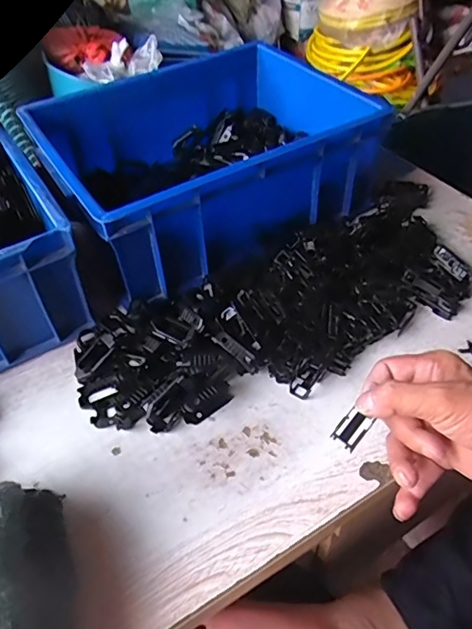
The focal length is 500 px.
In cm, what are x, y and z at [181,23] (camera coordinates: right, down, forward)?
(-23.4, -125.7, 218.0)

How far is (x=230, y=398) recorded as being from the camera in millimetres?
447

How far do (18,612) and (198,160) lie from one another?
0.534m

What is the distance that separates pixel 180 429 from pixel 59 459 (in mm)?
100

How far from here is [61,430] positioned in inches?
16.78

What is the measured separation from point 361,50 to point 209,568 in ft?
6.668

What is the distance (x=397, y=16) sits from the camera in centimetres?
188.7

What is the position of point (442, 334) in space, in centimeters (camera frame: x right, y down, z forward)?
(20.0, 1.9, 48.7)

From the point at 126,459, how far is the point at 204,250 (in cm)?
21.6

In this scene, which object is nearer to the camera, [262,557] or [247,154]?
[262,557]

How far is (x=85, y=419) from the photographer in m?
0.431

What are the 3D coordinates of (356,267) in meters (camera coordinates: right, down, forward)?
(0.119, -0.046, 0.499)

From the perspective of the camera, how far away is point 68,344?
1.625 feet

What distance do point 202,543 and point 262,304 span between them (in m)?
0.218

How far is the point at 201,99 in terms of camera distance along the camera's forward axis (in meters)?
0.680

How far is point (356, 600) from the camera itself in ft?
1.608

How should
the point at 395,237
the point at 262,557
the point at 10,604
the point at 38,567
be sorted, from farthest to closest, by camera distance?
the point at 395,237 > the point at 262,557 > the point at 38,567 > the point at 10,604

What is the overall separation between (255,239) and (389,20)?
5.966 feet

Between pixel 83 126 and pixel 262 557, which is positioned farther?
pixel 83 126

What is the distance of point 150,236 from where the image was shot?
1.526 feet

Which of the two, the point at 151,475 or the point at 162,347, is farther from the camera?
the point at 162,347

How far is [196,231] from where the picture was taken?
49.4 cm

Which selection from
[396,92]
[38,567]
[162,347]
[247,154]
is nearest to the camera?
[38,567]
